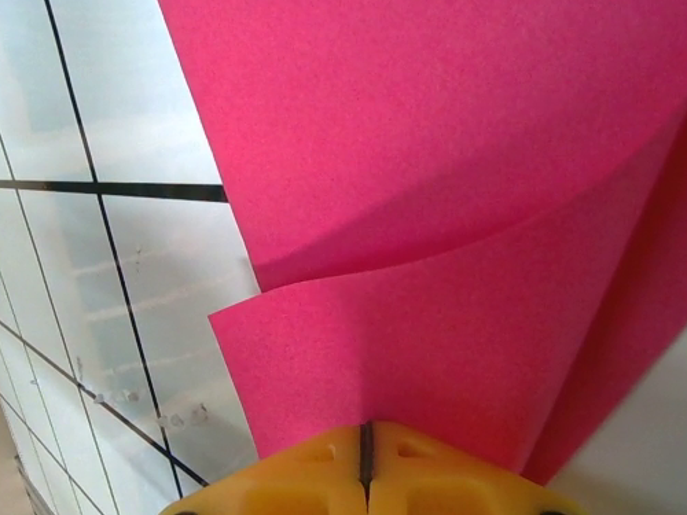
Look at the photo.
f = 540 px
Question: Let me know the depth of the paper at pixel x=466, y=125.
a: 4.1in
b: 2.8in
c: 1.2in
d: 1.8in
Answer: b

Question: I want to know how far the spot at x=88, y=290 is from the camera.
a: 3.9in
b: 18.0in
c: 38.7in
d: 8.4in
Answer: d

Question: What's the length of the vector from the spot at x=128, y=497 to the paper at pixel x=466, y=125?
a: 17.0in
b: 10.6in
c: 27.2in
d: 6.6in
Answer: b

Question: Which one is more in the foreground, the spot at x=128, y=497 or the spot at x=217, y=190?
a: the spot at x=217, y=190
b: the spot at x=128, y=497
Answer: a

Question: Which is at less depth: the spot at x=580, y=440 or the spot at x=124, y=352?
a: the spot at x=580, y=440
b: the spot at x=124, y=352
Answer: a

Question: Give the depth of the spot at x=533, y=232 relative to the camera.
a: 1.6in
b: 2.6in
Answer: b

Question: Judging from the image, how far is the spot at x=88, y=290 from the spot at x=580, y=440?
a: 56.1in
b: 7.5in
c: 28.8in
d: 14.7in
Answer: b

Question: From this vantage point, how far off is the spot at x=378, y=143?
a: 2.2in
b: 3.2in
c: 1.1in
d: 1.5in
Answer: b

